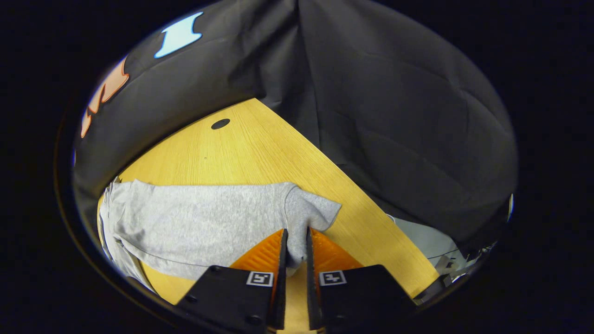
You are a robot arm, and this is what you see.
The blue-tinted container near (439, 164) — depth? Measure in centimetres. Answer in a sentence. I can't find the blue-tinted container in this picture.
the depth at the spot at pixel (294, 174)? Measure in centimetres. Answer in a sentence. Seen from the camera, the spot at pixel (294, 174) lies at a depth of 21.3 cm.
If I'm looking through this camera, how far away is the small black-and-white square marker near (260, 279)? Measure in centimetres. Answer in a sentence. The z-distance from the camera to the small black-and-white square marker near (260, 279) is 5.5 cm.
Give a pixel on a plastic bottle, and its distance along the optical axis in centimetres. I'd need a view that shows the plastic bottle, and this one doesn't.
